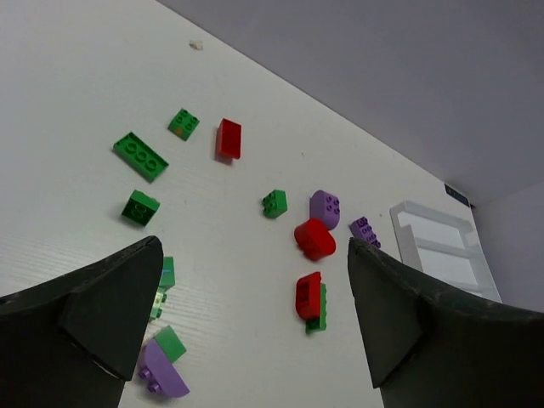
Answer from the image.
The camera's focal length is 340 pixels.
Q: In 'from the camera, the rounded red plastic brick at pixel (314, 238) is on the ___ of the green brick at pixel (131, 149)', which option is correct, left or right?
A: right
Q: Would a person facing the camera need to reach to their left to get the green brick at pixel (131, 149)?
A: no
